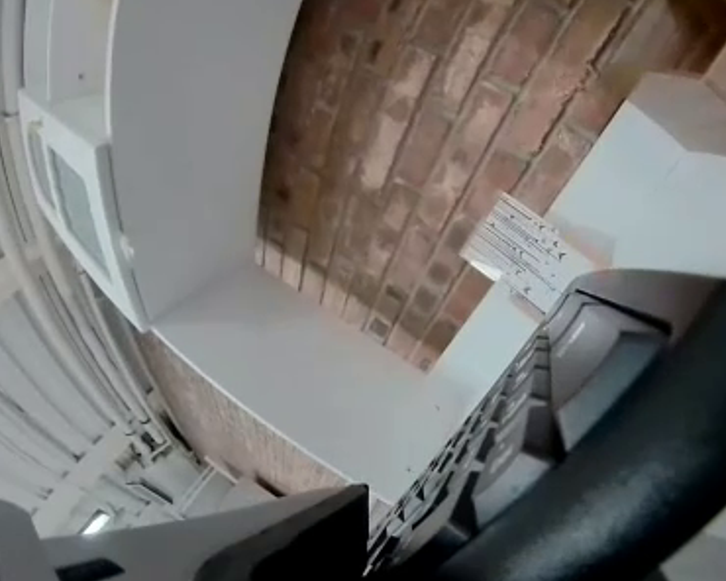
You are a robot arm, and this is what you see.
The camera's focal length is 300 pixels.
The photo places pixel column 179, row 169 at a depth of 379 mm.
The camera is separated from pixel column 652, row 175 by 210 mm.
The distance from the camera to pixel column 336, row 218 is 562 mm.
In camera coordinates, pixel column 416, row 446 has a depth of 408 mm.
